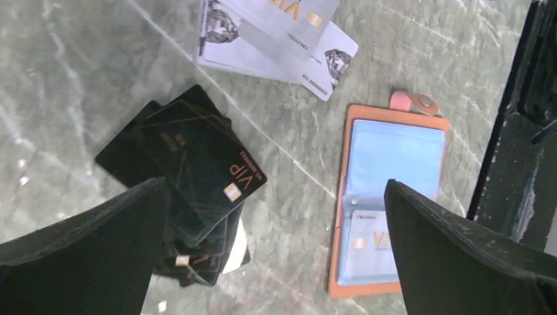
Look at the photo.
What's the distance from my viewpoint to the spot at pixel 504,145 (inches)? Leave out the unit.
15.4
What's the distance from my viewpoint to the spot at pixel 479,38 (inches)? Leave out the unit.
14.5
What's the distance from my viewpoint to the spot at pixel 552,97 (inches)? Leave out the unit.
15.6
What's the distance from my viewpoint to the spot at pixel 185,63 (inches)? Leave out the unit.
10.6
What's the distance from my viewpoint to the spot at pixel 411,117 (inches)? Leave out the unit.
13.4
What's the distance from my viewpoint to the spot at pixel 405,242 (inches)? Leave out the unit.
4.8
